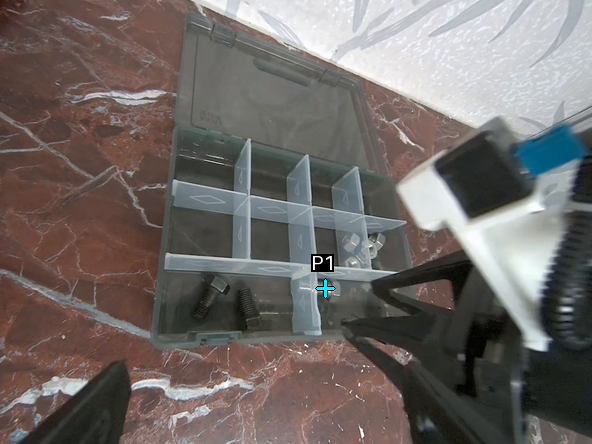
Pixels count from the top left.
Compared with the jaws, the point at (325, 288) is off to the right.
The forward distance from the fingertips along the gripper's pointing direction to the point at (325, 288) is 189 mm.
